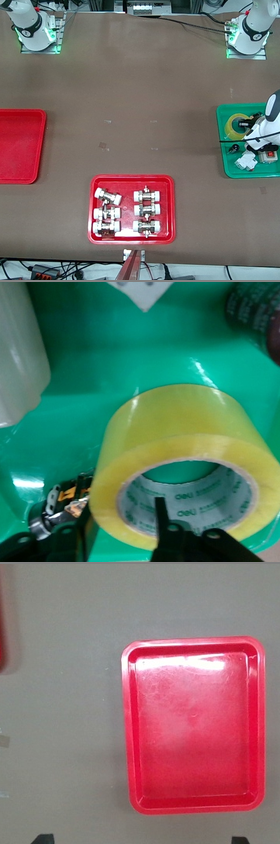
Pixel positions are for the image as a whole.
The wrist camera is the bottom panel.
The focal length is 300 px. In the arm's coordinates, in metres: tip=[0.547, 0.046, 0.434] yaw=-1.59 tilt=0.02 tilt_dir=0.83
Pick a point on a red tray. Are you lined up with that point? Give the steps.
Red tray: at (194, 732)
Spot straight below the gripper: (161, 740)
Offset right in the picture ≈ 0.066 m
Offset up in the picture ≈ 0.016 m
Picture right, in the arm's axes = (cos(yaw), sin(yaw)) = (cos(-1.59), sin(-1.59)) = (-0.019, -1.000)
Picture up, in the arm's axes = (-sin(yaw), cos(yaw)) = (1.000, -0.019)
Move = offset right * picture right + offset up * picture up = 0.066 * (-0.019, -1.000) + 0.016 * (1.000, -0.019) = (0.015, -0.066) m
New position = tip + move = (0.547, 0.046) + (0.015, -0.066) = (0.562, -0.020) m
Length of the move = sqrt(0.015^2 + (-0.066)^2) = 0.068 m
Lined up (within 0.02 m)? 0.068 >= 0.02, so no
